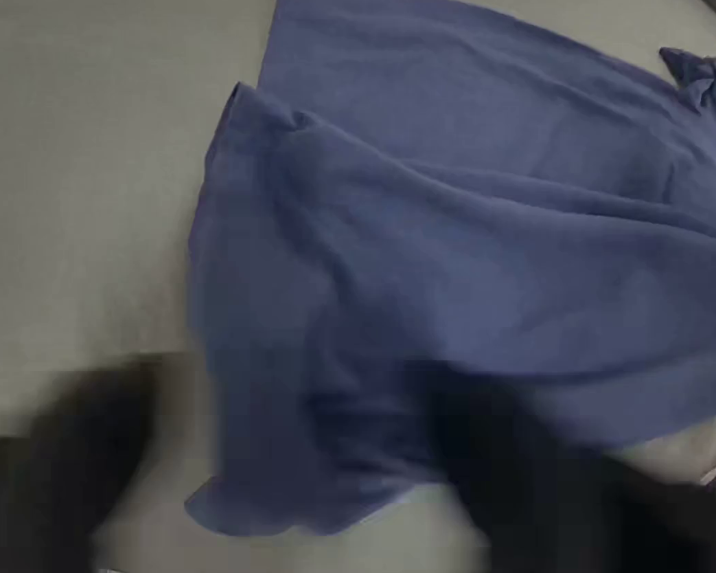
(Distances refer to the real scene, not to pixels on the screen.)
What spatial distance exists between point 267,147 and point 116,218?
0.078 metres

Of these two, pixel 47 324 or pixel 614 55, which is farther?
pixel 614 55

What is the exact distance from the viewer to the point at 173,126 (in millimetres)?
164

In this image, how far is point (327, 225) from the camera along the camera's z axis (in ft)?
0.555

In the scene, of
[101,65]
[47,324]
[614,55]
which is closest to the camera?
[47,324]

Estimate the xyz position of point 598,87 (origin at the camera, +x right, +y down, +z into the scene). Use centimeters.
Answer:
(20.3, -14.5, 25.2)

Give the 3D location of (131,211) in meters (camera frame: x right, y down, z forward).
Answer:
(-0.098, -0.029, 0.148)

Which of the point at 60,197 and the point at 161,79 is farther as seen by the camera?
the point at 161,79

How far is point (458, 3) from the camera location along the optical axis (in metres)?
0.247

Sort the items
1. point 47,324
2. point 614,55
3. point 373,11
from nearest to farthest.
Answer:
point 47,324, point 373,11, point 614,55

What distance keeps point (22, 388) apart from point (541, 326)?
0.237 meters

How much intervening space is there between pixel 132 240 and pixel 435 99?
18.2cm

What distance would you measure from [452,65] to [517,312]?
0.158 m

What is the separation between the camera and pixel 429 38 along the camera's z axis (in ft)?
0.733

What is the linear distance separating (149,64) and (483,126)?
0.201 meters

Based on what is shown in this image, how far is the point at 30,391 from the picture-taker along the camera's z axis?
11.7 centimetres

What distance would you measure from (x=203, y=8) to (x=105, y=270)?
18.7 cm

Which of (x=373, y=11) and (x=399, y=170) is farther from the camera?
(x=373, y=11)

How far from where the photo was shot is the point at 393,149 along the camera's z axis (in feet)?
0.623

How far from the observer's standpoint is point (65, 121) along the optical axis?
0.493 feet

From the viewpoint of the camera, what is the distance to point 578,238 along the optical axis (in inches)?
8.21

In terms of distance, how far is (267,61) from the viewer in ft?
0.620

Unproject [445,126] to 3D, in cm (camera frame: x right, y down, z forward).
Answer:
(5.2, -8.7, 20.4)
